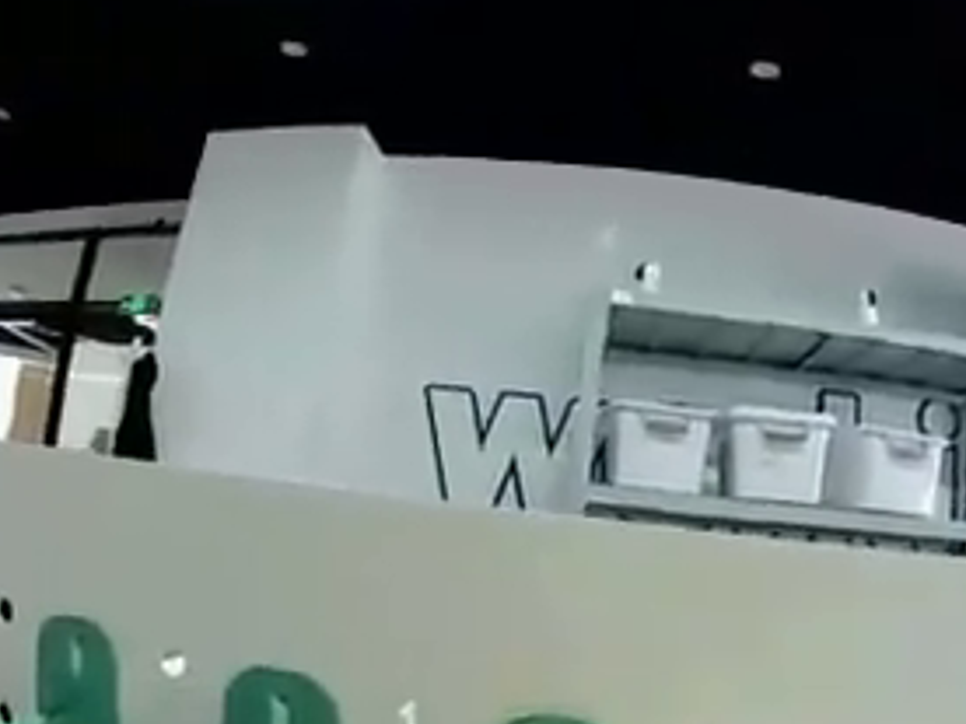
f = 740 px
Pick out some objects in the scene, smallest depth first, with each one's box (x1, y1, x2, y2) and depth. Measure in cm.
- white storage bin: [826, 423, 948, 518], 191.8 cm
- white storage bin: [724, 406, 836, 504], 195.3 cm
- white storage bin: [606, 399, 714, 493], 200.9 cm

